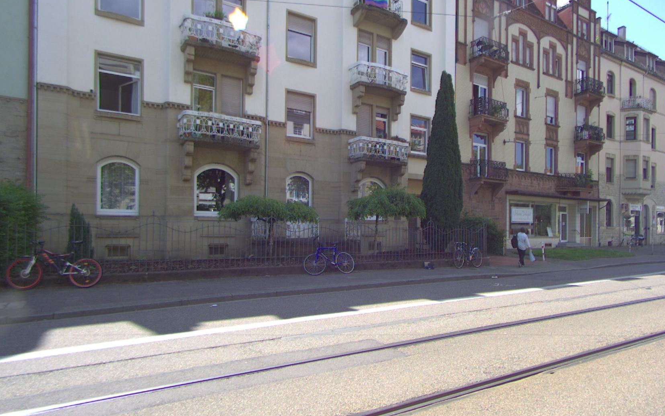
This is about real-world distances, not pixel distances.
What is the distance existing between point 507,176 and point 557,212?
7433 mm

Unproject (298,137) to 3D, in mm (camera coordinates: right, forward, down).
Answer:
(-1563, 18398, -3104)

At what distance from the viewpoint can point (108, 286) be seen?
337 inches

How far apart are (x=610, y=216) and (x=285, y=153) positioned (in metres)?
29.7

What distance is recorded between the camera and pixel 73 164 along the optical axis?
1404cm

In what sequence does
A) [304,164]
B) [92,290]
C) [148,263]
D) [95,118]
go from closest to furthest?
[92,290]
[148,263]
[95,118]
[304,164]

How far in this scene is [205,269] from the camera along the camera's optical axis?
10249 millimetres

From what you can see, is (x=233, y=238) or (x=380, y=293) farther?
(x=233, y=238)

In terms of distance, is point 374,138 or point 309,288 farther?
point 374,138

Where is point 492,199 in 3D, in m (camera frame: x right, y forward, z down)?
(10.26, 25.28, -0.52)

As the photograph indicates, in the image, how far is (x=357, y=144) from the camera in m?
19.6

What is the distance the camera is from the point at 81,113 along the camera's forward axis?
14.2 meters

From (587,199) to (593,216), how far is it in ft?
5.30

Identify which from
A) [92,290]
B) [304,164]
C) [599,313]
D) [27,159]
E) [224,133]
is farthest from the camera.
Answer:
[304,164]

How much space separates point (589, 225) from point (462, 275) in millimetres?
25568

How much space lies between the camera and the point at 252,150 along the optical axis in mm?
16053

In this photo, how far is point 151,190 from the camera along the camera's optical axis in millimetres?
15250

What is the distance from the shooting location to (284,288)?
29.0ft

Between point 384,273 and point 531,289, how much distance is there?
3898 mm

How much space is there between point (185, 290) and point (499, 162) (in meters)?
22.8

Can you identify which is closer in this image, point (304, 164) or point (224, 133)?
point (224, 133)

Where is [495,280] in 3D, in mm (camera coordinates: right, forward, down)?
(4631, 11123, 1972)

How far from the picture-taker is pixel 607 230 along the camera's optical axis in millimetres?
32487
